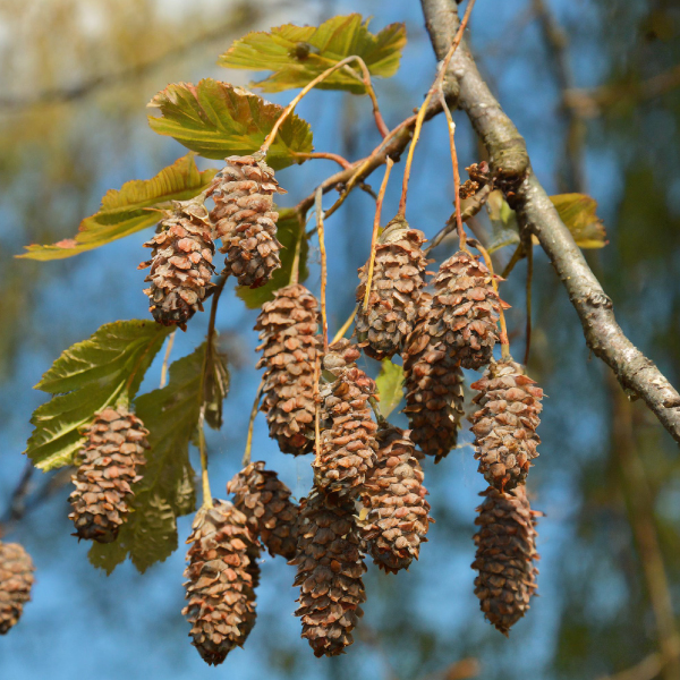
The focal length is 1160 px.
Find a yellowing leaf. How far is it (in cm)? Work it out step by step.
Location: (161, 470)
Opposite edges: (136, 566), (200, 346)
Apparent span = √((200 - 136)² + (566 - 346)²) = 229 px
True span ≈ 3.5 cm
Distance = focal length × true span / apparent span = 1160 × 3.5 / 229 = 17.7 cm
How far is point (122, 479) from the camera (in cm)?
15.5
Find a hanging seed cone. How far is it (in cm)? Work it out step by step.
Location: (432, 390)
Opposite edges: (421, 297), (439, 460)
Apparent span = √((439 - 421)² + (460 - 297)²) = 164 px
True span ≈ 2.1 cm
Distance = focal length × true span / apparent span = 1160 × 2.1 / 164 = 14.9 cm
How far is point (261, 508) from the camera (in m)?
0.150
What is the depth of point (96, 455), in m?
0.157
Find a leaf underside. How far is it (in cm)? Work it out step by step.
Location: (128, 210)
Opposite edges: (17, 255), (214, 169)
Apparent span = √((214 - 17)² + (255 - 169)²) = 215 px
True span ≈ 3.1 cm
Distance = focal length × true span / apparent span = 1160 × 3.1 / 215 = 16.7 cm
